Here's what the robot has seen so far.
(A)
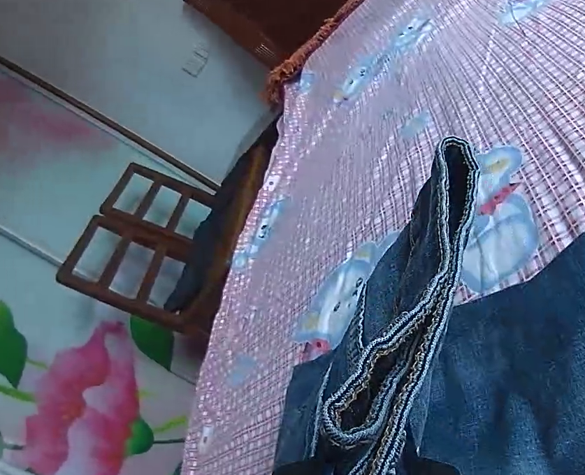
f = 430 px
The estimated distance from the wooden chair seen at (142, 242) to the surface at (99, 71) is 1.11 m.
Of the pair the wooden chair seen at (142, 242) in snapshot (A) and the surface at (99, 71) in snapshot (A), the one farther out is the surface at (99, 71) in snapshot (A).
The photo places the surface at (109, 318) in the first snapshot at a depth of 1.55 m.
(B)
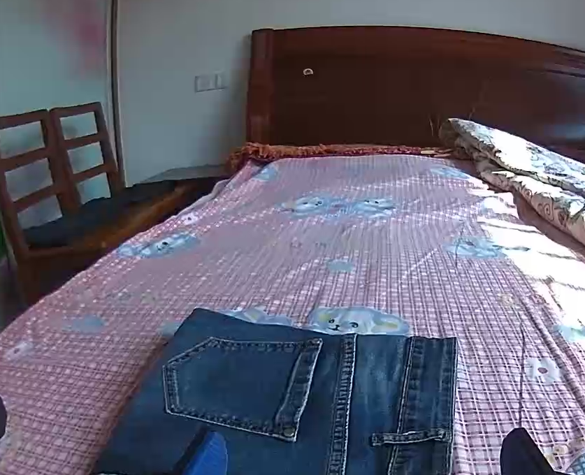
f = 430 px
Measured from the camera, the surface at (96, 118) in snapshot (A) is 2.11 m away.
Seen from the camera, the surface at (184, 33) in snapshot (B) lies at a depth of 2.01 m.
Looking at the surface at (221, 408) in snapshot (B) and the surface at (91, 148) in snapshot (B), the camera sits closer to the surface at (221, 408) in snapshot (B).
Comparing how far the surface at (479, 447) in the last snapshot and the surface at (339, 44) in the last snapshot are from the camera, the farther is the surface at (339, 44) in the last snapshot.
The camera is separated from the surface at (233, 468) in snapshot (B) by 0.27 m.
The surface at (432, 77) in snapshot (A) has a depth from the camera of 0.58 m.
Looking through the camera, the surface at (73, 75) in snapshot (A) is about 1.99 m away.
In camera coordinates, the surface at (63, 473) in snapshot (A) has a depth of 1.09 m.
